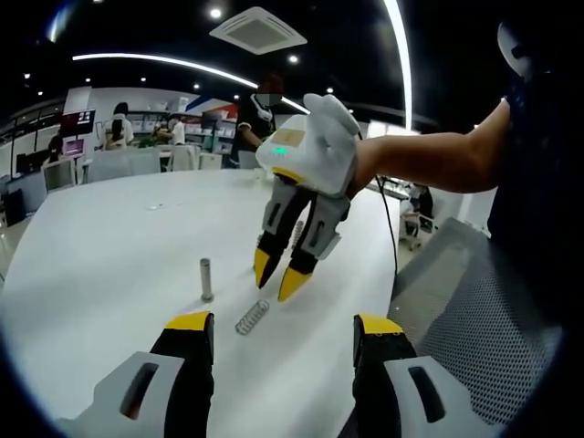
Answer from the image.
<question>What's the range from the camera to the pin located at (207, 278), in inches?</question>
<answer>7.9 in</answer>
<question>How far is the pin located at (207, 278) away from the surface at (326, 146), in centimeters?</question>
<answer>18.2 cm</answer>
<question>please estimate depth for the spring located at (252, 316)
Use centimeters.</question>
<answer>20.5 cm</answer>
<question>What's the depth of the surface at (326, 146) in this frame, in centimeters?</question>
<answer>13.1 cm</answer>
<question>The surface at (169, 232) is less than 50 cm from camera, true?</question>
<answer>Yep</answer>
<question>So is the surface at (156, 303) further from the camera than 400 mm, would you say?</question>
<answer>Nope</answer>
